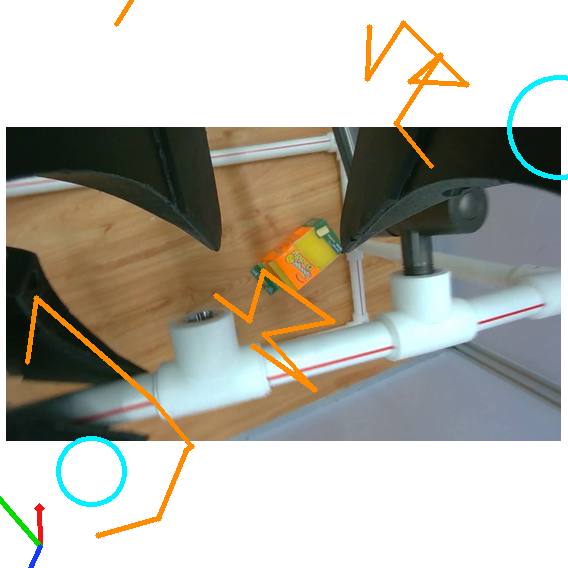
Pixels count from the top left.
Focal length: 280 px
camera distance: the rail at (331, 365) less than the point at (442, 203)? No.
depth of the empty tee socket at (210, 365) 0.160 metres.
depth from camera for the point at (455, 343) 0.193 metres.
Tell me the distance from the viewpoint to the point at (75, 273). 0.488 metres.
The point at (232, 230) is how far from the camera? 0.530 metres.
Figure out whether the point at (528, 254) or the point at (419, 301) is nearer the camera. The point at (419, 301).
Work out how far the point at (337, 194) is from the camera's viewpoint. 0.559 metres.
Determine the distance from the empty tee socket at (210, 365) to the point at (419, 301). 0.138 metres.
